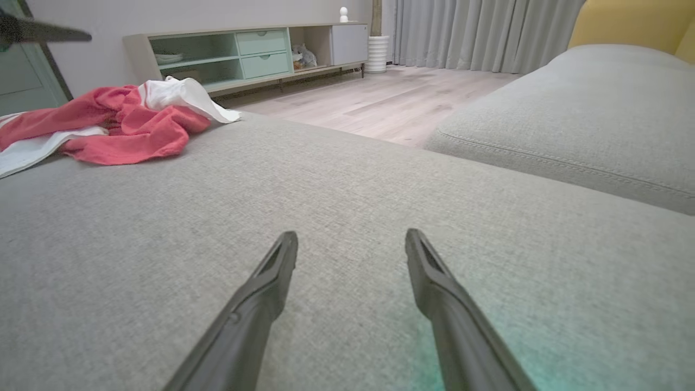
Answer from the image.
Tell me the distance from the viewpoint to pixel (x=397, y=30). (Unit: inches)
I'd say 133.0 in.
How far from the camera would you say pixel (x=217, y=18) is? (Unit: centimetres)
About 193.0 cm.
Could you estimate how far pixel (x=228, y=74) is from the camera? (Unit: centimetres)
Roughly 200.0 cm.
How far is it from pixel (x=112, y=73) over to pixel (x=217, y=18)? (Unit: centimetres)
About 83.5 cm apart.
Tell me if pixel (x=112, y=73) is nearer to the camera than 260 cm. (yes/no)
yes
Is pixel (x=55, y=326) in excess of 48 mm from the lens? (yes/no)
yes
